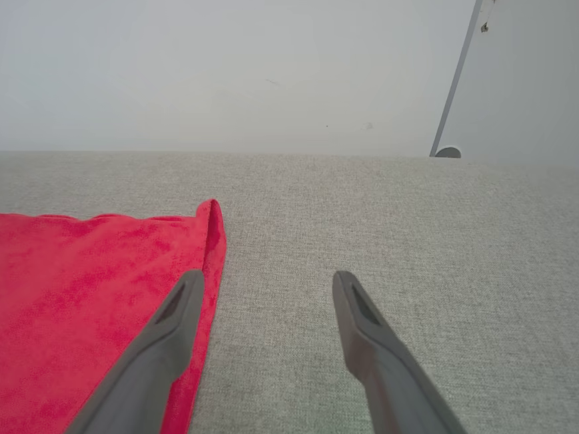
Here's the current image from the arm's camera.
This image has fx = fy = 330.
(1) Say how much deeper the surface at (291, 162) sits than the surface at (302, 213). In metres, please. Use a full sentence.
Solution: How much farther the surface at (291, 162) is than the surface at (302, 213) from the camera: 0.074 m.
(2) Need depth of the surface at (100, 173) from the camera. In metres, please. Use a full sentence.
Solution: From the lens, the surface at (100, 173) is about 0.303 m away.
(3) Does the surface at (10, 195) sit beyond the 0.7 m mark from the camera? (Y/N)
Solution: N
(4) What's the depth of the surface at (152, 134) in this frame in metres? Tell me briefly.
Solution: The surface at (152, 134) sits 0.529 m from the camera.
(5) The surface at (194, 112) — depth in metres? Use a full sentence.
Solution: The surface at (194, 112) appears at a camera distance of 0.508 m.
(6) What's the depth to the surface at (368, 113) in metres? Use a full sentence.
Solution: Judging by eye, the surface at (368, 113) is 0.507 m from the camera.
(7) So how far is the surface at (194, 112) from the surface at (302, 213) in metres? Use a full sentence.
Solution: The actual distance between the surface at (194, 112) and the surface at (302, 213) is close to 0.344 m.
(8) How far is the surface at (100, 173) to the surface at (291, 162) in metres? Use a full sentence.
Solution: The segment joining the surface at (100, 173) and the surface at (291, 162) has a length of 0.186 m.
